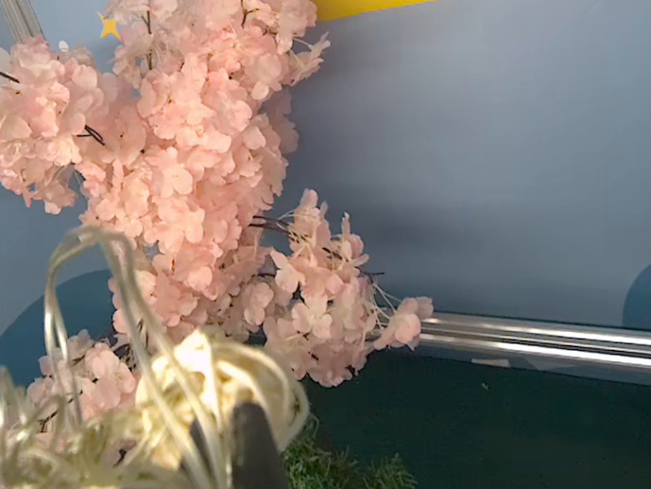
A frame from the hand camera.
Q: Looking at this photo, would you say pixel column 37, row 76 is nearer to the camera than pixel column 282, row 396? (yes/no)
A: No.
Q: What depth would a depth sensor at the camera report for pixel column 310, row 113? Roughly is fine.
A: About 844 mm.
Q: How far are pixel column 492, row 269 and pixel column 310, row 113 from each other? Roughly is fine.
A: About 291 mm.
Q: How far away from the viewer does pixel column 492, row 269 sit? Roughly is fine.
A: About 877 mm.
